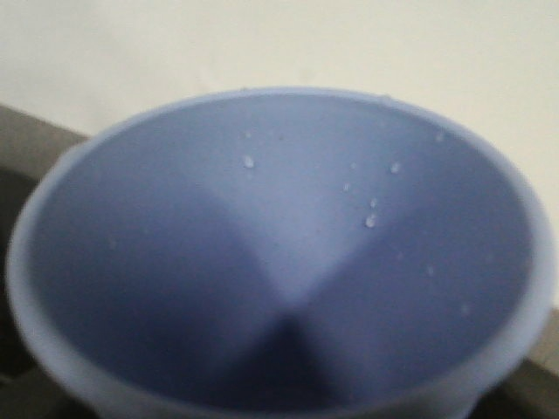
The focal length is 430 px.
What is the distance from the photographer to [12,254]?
0.222 feet

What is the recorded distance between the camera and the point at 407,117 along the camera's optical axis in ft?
0.356

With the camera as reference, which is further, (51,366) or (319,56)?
(319,56)

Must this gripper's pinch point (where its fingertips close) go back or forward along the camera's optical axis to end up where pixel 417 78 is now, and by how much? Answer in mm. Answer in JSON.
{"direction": "forward", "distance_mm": 241}

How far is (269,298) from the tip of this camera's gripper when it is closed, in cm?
1.5

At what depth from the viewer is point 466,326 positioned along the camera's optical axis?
81 millimetres

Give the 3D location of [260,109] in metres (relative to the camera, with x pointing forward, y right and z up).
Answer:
(0.123, -0.006, 0.026)

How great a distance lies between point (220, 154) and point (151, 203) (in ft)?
0.089

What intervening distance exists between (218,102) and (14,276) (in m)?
0.070

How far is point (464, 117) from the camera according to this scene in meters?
0.363

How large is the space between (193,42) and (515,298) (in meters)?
0.381

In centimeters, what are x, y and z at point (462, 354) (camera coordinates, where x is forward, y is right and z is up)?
(8.0, 3.3, -2.9)

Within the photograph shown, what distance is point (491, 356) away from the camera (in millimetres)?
62

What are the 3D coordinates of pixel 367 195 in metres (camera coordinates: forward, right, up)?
(0.120, 0.024, 0.001)

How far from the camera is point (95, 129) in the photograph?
46.9 centimetres

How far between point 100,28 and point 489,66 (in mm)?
350

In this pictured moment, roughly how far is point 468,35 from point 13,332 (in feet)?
1.219

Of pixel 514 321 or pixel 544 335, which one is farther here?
pixel 544 335

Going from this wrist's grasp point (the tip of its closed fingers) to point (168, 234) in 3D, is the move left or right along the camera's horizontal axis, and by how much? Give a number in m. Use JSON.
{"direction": "left", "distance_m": 0.029}

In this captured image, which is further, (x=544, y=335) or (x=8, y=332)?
(x=544, y=335)

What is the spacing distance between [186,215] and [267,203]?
27mm

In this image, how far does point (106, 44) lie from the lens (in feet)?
1.370

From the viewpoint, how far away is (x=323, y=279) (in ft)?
0.424

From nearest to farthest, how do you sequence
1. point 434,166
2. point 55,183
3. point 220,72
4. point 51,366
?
point 51,366, point 55,183, point 434,166, point 220,72

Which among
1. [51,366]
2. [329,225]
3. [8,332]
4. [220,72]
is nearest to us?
[51,366]

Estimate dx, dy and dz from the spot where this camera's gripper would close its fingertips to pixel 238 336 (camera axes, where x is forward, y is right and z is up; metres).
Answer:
(0.011, -0.014, -0.009)

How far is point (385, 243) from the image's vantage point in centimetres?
11.3
